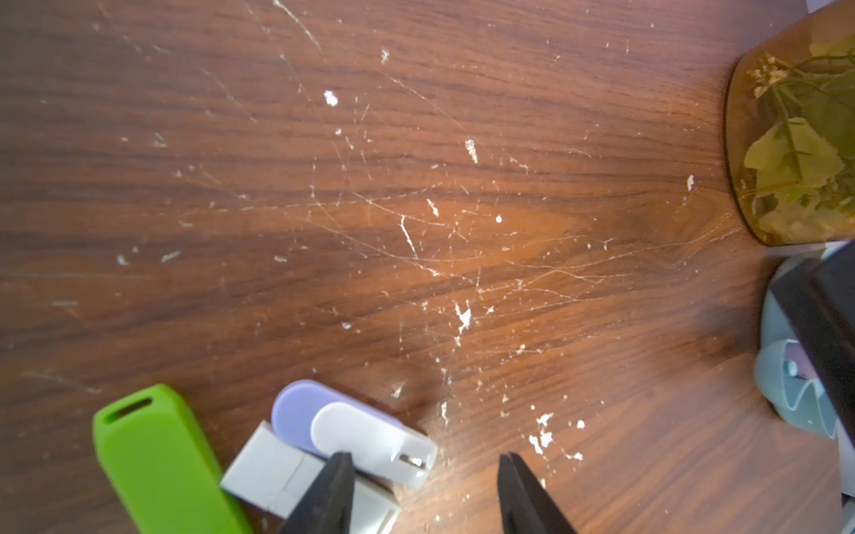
Question: Estimate the left/right move needed to align the gripper with the green drive at (157,463). Tell me briefly.
Answer: For the green drive at (157,463): 71mm to the left.

Question: Determine the lateral and vertical displacement of the end effector required to align it with the white-and-lilac swivel drive at (360,434) in the tool frame. Tell me briefly.
Answer: 22mm to the left and 1mm up, roughly.

Question: With respect to the gripper, is the grey-white drive at (272,469) located on the left or on the right? Tell me briefly.
Answer: Left for the grey-white drive at (272,469).

